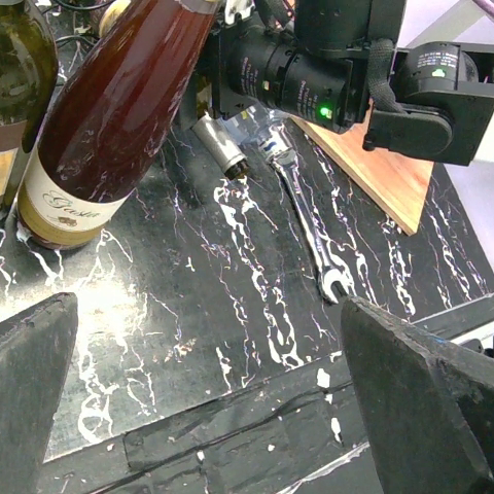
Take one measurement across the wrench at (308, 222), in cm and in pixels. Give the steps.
Physical size ≈ 20.3 cm
Endpoints: (268, 128), (334, 283)
Size in pixels = √((334 − 268)² + (283 − 128)²) = 168 px
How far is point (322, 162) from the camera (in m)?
0.629
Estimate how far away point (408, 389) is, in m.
0.099
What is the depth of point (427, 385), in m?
0.090
